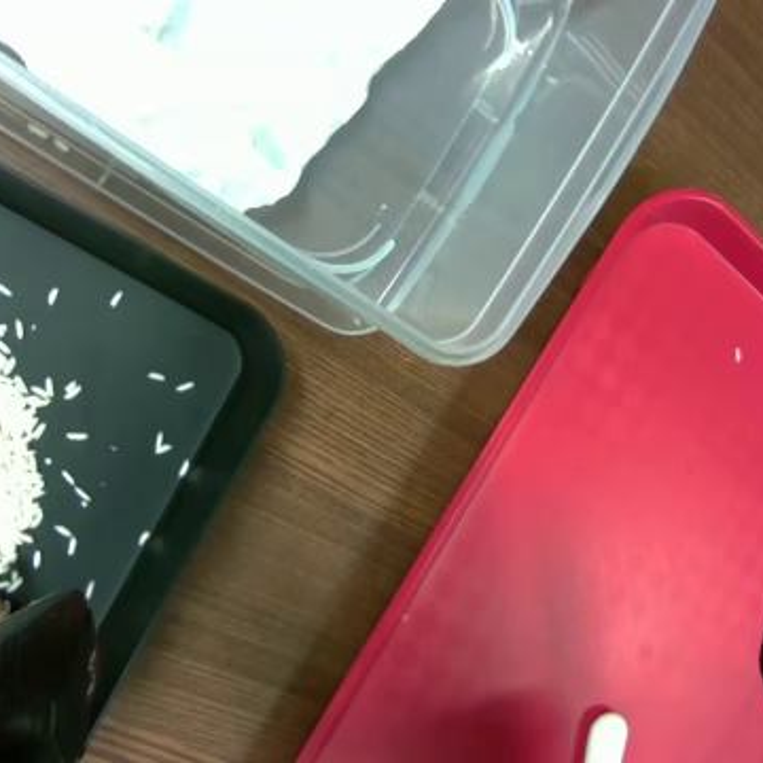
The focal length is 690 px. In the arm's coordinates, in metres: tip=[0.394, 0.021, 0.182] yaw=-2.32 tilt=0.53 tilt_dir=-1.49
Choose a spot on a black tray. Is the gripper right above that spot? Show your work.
Black tray: at (183, 331)
Spot straight below the gripper: (259, 435)
Gap right in the picture ≈ -0.028 m
Gap up in the picture ≈ 0.040 m
Picture right, in the arm's axes = (cos(yaw), sin(yaw)) = (cos(-2.32), sin(-2.32)) = (-0.681, -0.732)
Picture up, in the arm's axes = (-sin(yaw), cos(yaw)) = (0.732, -0.681)
Move = gap right * picture right + gap up * picture up = -0.028 * (-0.681, -0.732) + 0.040 * (0.732, -0.681) = (0.048, -0.007) m
New position = tip + move = (0.394, 0.021) + (0.048, -0.007) = (0.442, 0.014) m
Distance to move = sqrt(0.048^2 + (-0.007)^2) = 0.049 m
Lined up (within 0.02 m)? 0.049 >= 0.02, so no
